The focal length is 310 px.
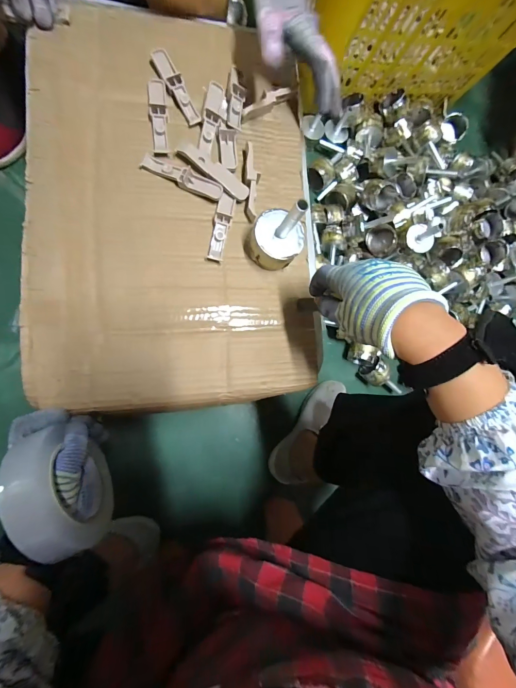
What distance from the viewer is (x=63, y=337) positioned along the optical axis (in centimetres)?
33.8

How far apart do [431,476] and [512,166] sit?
102.6cm

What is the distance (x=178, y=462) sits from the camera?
0.65 meters

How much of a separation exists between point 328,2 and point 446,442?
72.8 cm

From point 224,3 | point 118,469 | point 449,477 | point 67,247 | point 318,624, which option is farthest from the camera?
point 118,469

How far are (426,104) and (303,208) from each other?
0.69m

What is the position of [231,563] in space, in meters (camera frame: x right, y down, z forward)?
(-0.030, 0.249, 0.347)

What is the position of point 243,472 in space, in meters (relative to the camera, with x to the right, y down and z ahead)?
(-0.032, 0.282, 0.669)

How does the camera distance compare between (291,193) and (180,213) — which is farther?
(291,193)

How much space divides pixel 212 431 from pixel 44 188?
1.648 ft

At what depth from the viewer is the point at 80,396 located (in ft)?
1.09

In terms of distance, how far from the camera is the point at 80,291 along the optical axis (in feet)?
1.14

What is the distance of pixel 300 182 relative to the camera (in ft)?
1.38

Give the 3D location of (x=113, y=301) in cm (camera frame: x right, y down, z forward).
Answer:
(-16.6, -4.8, 35.1)

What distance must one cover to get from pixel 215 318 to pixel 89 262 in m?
0.16

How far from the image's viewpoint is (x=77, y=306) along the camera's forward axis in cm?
34.6

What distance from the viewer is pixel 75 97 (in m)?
0.36

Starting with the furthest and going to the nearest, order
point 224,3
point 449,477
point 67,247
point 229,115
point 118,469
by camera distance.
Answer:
point 118,469 > point 224,3 > point 229,115 > point 67,247 > point 449,477

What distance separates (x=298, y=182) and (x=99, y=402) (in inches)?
14.83

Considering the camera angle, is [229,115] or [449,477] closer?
[449,477]

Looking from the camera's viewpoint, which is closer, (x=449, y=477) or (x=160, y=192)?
(x=449, y=477)

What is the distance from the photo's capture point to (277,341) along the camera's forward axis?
0.38 meters

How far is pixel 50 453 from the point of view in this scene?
28.8 cm
